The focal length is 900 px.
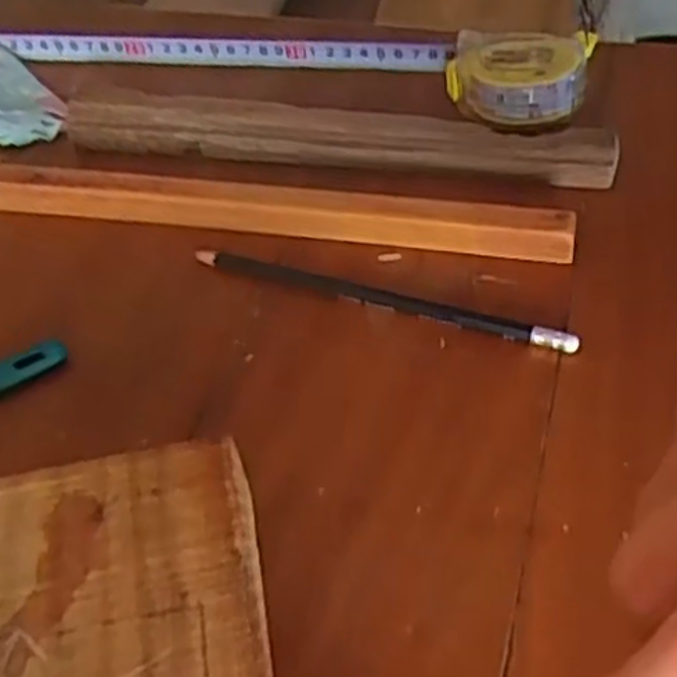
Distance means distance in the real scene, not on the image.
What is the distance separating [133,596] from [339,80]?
1.141 ft

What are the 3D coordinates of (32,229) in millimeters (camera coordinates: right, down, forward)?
(-152, -55, 458)

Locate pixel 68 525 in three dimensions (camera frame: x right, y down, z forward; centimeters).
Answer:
(-8.3, 5.7, 28.6)

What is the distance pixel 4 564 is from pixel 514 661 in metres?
0.157

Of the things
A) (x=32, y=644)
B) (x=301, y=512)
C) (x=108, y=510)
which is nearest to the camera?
(x=32, y=644)

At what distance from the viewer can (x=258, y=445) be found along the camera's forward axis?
34.8cm

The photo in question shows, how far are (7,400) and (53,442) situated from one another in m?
0.031

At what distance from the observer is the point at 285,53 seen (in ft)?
1.727

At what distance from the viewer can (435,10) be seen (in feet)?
3.639

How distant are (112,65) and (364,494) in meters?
0.356

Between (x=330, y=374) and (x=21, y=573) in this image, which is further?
(x=330, y=374)

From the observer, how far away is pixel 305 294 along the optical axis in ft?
1.299

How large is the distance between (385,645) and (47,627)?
102 mm

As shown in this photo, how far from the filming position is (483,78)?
1.476 feet

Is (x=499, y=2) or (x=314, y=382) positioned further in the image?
(x=499, y=2)

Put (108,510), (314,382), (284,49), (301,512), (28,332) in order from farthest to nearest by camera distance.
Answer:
(284,49), (28,332), (314,382), (301,512), (108,510)

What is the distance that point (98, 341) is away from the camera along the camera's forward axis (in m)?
0.401

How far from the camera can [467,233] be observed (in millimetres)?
398

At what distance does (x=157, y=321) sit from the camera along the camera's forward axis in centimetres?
40.7

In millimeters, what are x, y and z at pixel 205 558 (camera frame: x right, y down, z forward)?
(-39, 65, 273)

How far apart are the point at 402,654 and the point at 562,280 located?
0.179m

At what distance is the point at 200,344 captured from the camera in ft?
1.291

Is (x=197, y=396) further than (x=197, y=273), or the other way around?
(x=197, y=273)
